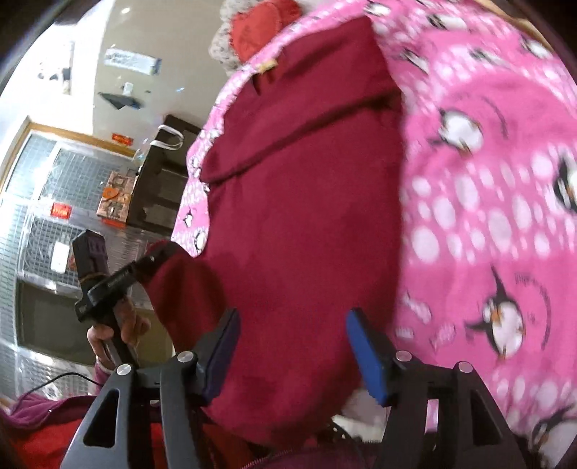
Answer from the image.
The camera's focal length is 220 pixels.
Tell me whether the spot at pixel (252, 173) is closer to the camera than the spot at pixel (470, 339). (Y/N) N
farther from camera: the spot at pixel (217, 162) or the spot at pixel (316, 276)? Use a full sentence. Between the spot at pixel (316, 276) and the spot at pixel (217, 162), the one that lies farther from the camera is the spot at pixel (217, 162).
Is the spot at pixel (148, 118) further back in the scene than the spot at pixel (201, 357)? (Y/N) Y
Depth estimate for the spot at pixel (117, 224), please. Use a full sentence. The z-distance from the camera to the spot at pixel (117, 224) is 174 cm.
I'd like to know the distance between the spot at pixel (316, 276) and the spot at pixel (252, 173). Use a full sentence. A string stretched from the spot at pixel (316, 276) to the spot at pixel (252, 173) would measure 20 cm.
